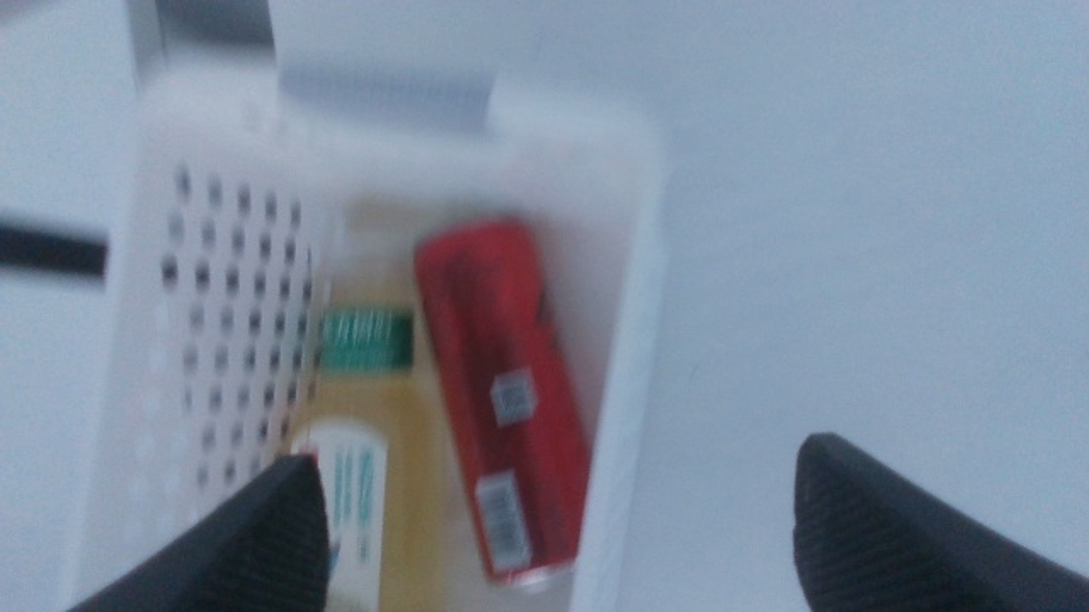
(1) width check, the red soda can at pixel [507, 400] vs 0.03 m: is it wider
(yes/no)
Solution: Yes.
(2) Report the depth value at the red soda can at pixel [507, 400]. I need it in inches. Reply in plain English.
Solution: Looking through the camera, the red soda can at pixel [507, 400] is about 12.8 in away.
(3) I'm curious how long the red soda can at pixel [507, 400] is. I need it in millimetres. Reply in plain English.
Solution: Based on the photo, the length of the red soda can at pixel [507, 400] is estimated at 152 mm.
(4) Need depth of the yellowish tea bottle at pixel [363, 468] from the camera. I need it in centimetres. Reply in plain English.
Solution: In camera coordinates, the yellowish tea bottle at pixel [363, 468] has a depth of 32.5 cm.
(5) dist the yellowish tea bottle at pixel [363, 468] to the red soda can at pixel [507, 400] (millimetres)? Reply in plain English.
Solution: The segment joining the yellowish tea bottle at pixel [363, 468] and the red soda can at pixel [507, 400] has a length of 67 mm.
